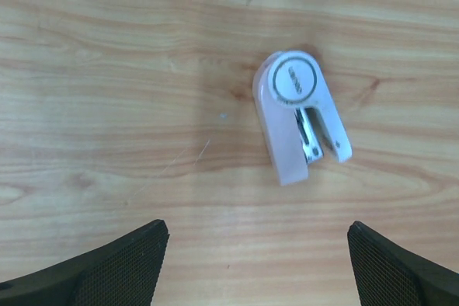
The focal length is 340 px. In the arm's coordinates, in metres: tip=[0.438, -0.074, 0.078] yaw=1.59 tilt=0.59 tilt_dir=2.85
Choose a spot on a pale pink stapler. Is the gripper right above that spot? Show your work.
Pale pink stapler: at (293, 101)
Going straight down, the gripper lands at: (242, 190)
Error right in the image: about 0.023 m
Error up in the image: about 0.054 m
Image right, in the arm's axes = (cos(yaw), sin(yaw)) = (cos(1.59), sin(1.59)) = (-0.019, 1.000)
Image up, in the arm's axes = (-sin(yaw), cos(yaw)) = (-1.000, -0.019)
Move = error right * image right + error up * image up = 0.023 * (-0.019, 1.000) + 0.054 * (-1.000, -0.019) = (-0.054, 0.022) m
New position = tip + move = (0.438, -0.074) + (-0.054, 0.022) = (0.384, -0.052) m
Length of the move = sqrt((-0.054)^2 + 0.022^2) = 0.058 m
Lined up (within 0.02 m)? 0.058 >= 0.02, so no
